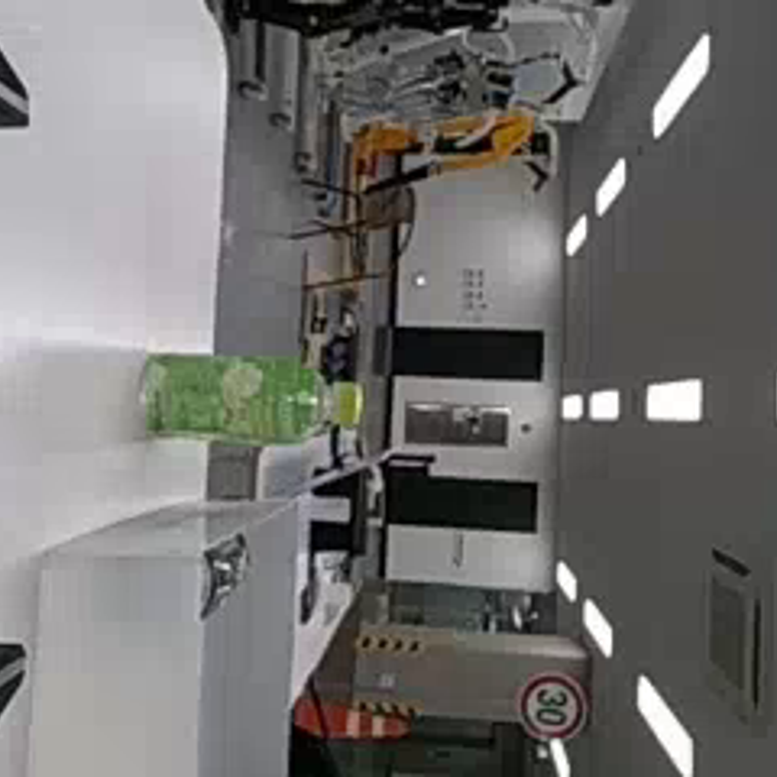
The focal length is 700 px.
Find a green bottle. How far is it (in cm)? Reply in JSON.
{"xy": [244, 399], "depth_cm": 45.4}
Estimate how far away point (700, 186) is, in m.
4.80
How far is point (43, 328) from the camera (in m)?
0.37
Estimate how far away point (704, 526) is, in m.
4.54
